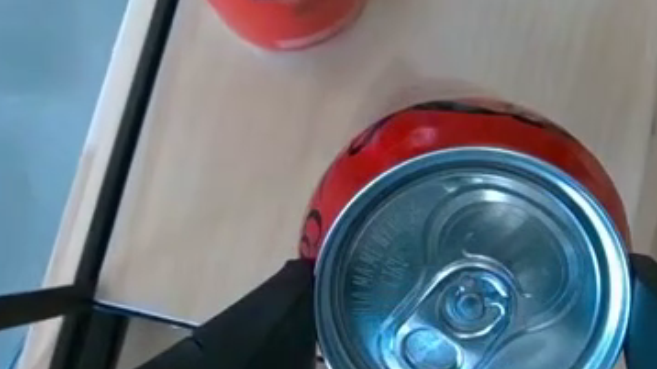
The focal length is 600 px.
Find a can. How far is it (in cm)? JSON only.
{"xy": [465, 237], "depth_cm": 8.8}
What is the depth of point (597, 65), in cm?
21.8
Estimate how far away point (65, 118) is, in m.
1.15
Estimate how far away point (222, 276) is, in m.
0.21
